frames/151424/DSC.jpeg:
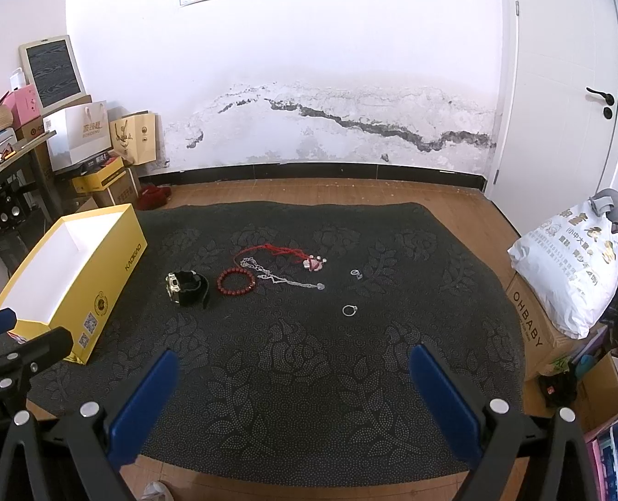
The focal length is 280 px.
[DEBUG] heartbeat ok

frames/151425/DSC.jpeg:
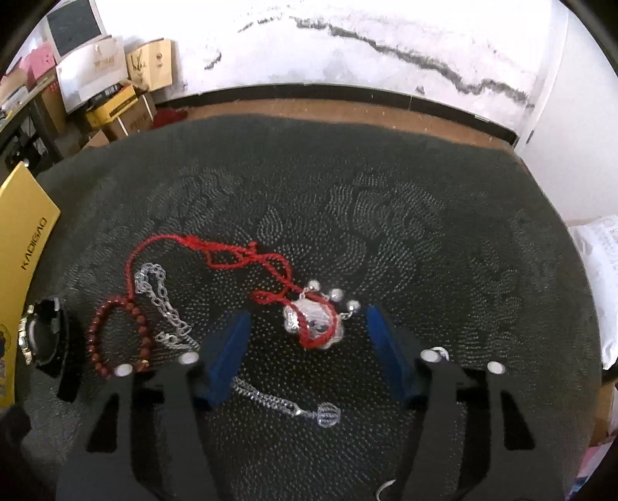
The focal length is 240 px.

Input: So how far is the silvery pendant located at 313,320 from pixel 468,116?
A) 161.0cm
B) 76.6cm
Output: A
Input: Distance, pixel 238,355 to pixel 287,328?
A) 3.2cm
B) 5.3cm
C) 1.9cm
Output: A
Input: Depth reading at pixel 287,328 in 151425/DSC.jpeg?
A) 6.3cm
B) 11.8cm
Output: B
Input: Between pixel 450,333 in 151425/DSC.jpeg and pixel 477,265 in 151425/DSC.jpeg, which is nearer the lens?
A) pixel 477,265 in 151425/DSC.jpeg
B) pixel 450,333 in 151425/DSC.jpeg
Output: B
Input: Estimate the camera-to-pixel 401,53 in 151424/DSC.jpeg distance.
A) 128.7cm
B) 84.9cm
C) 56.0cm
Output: A
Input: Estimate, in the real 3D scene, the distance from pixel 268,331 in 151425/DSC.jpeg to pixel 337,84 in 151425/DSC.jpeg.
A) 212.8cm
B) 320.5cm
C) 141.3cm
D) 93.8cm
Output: C
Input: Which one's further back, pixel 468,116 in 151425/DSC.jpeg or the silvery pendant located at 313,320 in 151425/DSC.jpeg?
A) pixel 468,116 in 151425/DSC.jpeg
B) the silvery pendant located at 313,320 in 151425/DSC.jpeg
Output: A
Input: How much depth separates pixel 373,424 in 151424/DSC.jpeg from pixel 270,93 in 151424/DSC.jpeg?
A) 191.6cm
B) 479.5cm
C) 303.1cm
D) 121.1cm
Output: D
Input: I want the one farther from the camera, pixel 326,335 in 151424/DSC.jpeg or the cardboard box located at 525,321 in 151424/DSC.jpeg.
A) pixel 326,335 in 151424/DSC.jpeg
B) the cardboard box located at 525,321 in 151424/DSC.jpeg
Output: B
